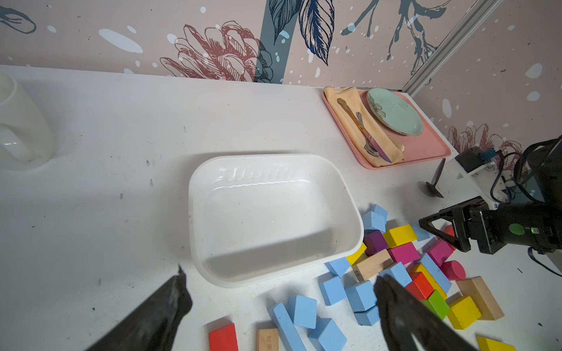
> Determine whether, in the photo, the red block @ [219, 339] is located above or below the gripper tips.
The red block @ [219, 339] appears below the gripper tips in the photo.
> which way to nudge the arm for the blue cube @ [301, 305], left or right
Pretty sure it's right.
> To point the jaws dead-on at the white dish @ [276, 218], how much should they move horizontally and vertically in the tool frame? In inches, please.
Move the gripper 0.2 inches to the left and 5.1 inches down.
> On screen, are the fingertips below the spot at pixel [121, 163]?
Yep.
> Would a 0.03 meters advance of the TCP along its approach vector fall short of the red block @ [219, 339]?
yep
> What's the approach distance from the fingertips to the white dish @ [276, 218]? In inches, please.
Close to 7.9 inches.
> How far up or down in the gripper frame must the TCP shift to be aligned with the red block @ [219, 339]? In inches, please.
For the arm to point straight at the red block @ [219, 339], its up/down shift in the gripper's own frame is 6.7 inches down.
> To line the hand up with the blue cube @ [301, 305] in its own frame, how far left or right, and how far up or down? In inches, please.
The alignment correction needed for the blue cube @ [301, 305] in the gripper frame is 1.1 inches to the right and 6.6 inches down.
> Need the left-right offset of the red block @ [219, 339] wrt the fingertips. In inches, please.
Just about 2.7 inches to the left.
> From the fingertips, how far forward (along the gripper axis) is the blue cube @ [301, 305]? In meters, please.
0.090 meters.
